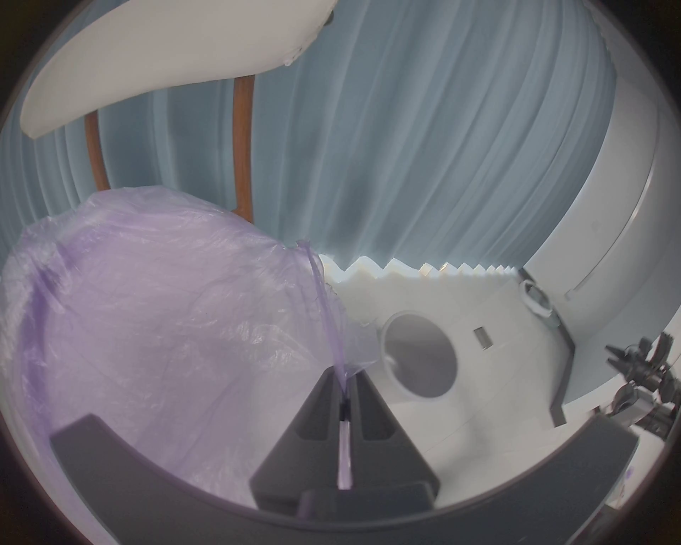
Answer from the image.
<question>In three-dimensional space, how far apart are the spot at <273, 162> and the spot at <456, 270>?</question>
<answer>~48.5 inches</answer>
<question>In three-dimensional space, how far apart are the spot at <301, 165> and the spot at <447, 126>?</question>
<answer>~19.5 inches</answer>
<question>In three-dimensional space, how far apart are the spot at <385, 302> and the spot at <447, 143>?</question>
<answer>~26.0 inches</answer>
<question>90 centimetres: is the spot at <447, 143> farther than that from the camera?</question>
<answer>no</answer>
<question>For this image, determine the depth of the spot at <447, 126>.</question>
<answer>17.6 inches.</answer>
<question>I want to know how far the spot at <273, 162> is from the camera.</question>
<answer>16.9 inches, roughly.</answer>
